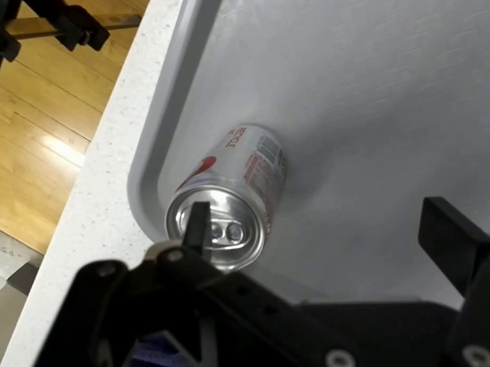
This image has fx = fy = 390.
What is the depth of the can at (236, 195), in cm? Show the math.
Physical size ≈ 5.1 cm
Edge pixels: (194, 169), (272, 218)
Size in pixels = √((272 − 194)² + (218 − 169)²) = 92 px
Depth = focal length × physical size ÷ size in pixels = 390 × 5.1 ÷ 92 = 21.6 cm
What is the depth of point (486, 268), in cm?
9.6
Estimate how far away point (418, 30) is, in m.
0.243
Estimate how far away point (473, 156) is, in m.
0.267
